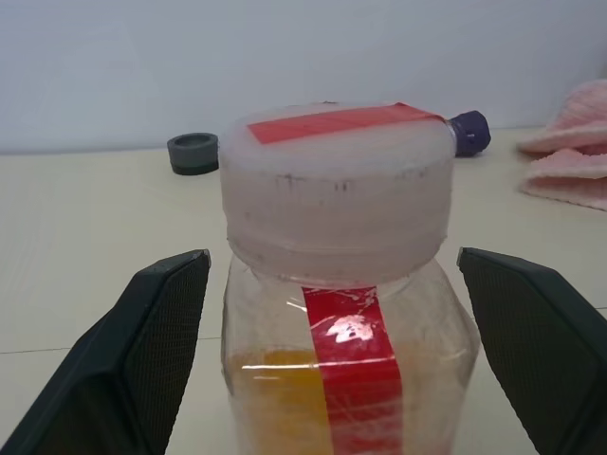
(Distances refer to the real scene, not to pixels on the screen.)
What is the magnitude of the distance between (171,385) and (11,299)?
28.6 centimetres

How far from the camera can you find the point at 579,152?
1.432 ft

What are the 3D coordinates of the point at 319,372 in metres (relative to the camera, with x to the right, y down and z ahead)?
(0.003, 0.029, 0.074)

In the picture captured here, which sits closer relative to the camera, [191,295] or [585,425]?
[585,425]

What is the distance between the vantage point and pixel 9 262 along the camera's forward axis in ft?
1.055

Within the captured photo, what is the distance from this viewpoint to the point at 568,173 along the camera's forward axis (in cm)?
36.5

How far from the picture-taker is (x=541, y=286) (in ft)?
0.232

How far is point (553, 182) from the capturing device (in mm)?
384

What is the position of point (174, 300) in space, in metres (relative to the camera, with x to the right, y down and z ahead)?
(-0.026, 0.015, 0.075)

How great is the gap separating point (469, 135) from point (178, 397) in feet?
1.576

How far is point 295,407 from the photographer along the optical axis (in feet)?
0.256

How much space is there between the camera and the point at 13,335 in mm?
246

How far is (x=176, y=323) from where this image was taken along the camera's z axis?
76 millimetres

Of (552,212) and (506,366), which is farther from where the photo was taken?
(552,212)

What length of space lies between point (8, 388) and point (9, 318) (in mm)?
69

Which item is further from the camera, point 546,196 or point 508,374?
point 546,196

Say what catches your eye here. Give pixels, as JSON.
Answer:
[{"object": "red-and-white cap", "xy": [338, 180]}]

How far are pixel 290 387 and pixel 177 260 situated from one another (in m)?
0.038
